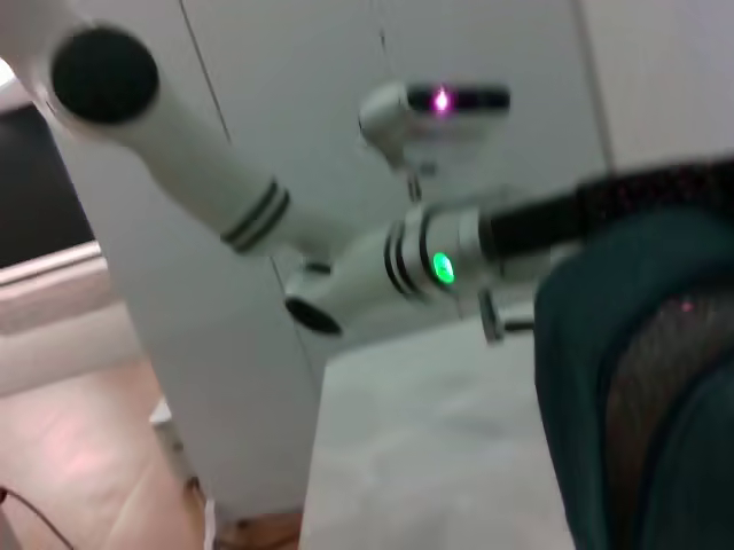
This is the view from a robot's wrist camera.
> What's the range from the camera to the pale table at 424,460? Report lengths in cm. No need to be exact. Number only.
52
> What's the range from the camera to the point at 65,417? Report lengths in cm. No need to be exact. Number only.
327
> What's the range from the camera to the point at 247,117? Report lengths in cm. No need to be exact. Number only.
143
